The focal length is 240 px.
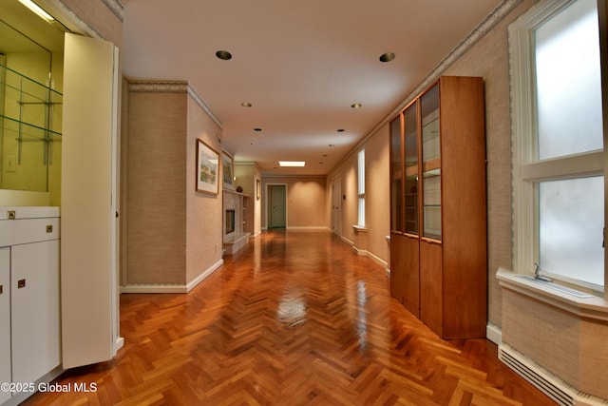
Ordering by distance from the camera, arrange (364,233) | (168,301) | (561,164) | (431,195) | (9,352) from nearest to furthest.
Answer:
(9,352)
(561,164)
(431,195)
(168,301)
(364,233)

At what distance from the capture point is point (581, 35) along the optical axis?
1521mm

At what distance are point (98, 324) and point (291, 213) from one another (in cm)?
1094

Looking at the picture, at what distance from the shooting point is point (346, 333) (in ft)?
7.11

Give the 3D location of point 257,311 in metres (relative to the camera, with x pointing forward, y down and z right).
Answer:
(2.63, 1.17, -0.50)

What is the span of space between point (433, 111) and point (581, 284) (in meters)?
1.67

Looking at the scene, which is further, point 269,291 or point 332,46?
point 269,291

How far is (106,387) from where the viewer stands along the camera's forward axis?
1.52m

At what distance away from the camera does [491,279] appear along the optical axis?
207 centimetres

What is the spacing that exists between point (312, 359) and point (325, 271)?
2535 mm

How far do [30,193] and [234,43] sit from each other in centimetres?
201

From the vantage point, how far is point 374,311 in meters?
2.65

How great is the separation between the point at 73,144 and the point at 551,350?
3.27 metres

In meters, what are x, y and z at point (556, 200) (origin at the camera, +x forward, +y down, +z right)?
(1.66, -0.02, 1.71)

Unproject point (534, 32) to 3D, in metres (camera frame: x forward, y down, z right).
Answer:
(1.79, -1.25, 1.69)

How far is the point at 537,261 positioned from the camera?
176 centimetres

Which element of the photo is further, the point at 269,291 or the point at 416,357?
the point at 269,291

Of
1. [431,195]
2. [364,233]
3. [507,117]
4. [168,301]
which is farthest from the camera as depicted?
[364,233]

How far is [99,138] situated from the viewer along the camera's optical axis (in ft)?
5.49

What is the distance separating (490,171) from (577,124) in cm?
60

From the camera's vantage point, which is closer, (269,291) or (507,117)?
(507,117)

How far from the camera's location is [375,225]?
5.06m

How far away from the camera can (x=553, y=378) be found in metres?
1.42
